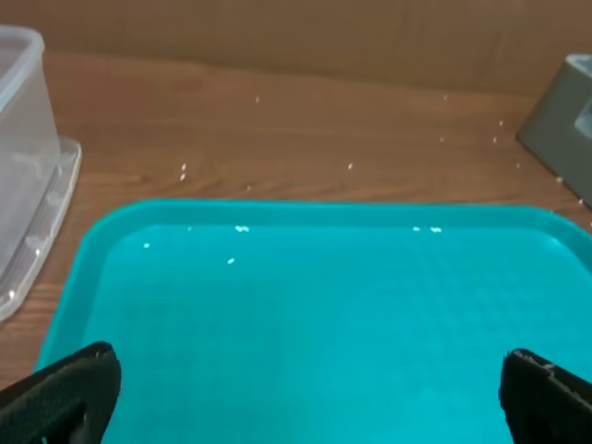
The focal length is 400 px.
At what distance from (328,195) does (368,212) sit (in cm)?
4.7

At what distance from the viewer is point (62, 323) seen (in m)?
0.227

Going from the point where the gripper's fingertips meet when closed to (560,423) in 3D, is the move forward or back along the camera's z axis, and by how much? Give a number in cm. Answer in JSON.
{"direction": "back", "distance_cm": 2.3}

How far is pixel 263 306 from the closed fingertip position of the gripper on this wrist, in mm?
175

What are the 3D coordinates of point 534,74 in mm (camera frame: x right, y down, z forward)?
(361, -223, 587)

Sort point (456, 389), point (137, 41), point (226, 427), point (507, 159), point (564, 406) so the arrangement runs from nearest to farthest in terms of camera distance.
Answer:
point (564, 406)
point (226, 427)
point (456, 389)
point (507, 159)
point (137, 41)

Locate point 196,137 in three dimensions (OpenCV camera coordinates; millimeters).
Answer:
(-101, -86, 413)

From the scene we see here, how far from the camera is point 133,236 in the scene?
0.299 m

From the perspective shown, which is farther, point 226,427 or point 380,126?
point 380,126

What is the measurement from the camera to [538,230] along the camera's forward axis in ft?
1.171

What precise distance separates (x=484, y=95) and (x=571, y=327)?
42.0cm

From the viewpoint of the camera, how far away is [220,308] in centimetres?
26.2

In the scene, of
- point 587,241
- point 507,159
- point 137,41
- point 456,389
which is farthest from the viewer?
point 137,41

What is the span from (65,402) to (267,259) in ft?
0.730

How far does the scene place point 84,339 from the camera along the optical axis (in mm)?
236

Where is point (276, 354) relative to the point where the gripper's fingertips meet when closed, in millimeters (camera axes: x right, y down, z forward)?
(-15, 46, 147)

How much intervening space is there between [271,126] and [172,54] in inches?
7.88

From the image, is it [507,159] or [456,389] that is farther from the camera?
[507,159]

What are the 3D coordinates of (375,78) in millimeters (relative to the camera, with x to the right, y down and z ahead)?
(115, -208, 577)

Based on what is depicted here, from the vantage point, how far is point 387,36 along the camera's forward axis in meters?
0.536

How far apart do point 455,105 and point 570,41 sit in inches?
7.63

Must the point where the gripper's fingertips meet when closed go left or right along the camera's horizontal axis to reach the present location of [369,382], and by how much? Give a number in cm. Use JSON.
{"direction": "right", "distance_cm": 4.1}

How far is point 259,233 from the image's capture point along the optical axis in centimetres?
31.7

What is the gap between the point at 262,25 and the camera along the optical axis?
519 mm

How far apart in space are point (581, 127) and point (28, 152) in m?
0.514

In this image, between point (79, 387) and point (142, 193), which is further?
point (142, 193)

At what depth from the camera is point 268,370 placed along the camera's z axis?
23.4cm
